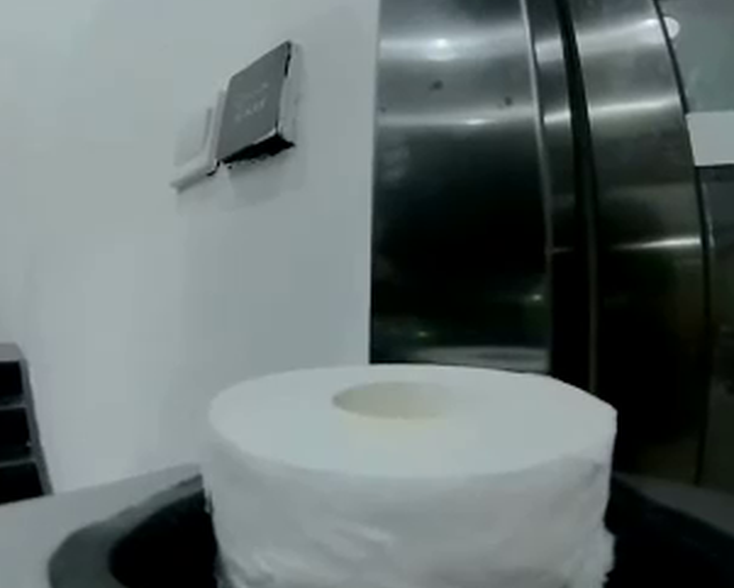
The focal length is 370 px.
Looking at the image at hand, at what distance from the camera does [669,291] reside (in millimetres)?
242

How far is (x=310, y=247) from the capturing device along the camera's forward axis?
0.796 feet

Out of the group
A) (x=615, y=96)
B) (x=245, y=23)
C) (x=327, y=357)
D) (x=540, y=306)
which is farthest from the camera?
(x=245, y=23)

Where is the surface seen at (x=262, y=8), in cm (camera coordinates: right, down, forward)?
(-11.6, -29.4, 32.3)

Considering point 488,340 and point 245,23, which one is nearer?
point 488,340

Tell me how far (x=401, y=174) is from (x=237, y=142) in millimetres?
198

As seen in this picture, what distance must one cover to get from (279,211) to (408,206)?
5.79 inches

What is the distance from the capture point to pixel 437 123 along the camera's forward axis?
0.143 meters

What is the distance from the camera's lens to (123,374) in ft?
1.342

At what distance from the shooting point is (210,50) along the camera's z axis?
1.209 ft

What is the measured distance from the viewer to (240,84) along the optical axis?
0.302m

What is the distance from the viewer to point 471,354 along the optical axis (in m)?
0.130

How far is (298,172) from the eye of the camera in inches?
10.21

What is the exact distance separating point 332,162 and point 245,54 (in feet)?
0.653

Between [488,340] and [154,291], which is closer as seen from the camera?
[488,340]

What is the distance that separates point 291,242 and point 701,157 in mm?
355

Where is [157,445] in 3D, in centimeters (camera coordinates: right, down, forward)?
(-22.4, 15.9, 35.4)
